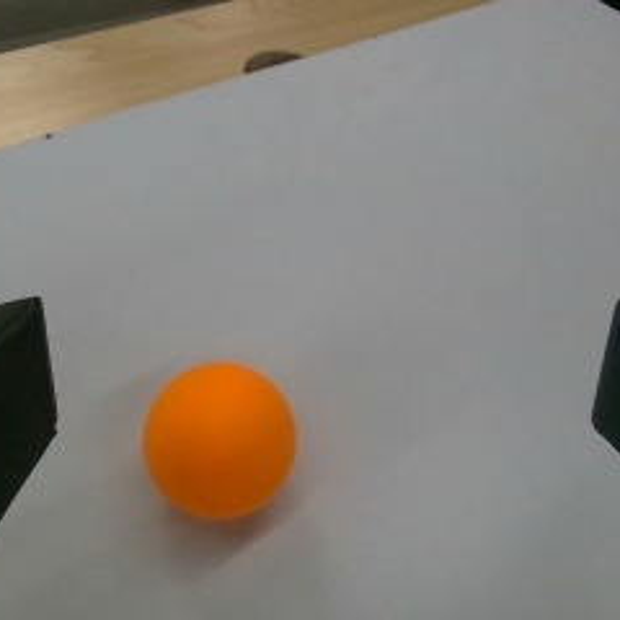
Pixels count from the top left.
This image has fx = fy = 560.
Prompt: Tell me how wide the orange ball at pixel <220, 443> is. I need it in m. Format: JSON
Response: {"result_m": 0.038}

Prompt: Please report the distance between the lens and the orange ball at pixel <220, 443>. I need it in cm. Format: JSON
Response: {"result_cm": 13.8}

